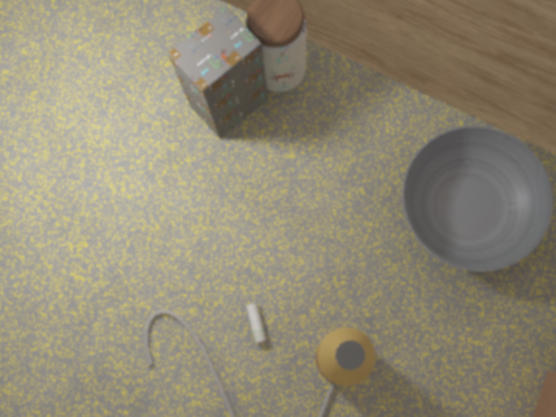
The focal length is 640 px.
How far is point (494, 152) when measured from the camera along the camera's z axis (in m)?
0.858

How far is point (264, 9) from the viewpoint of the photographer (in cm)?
79.5

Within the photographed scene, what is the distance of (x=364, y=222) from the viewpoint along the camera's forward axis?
0.866 metres

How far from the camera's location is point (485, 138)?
85.0 cm

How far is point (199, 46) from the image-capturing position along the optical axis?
76.6cm
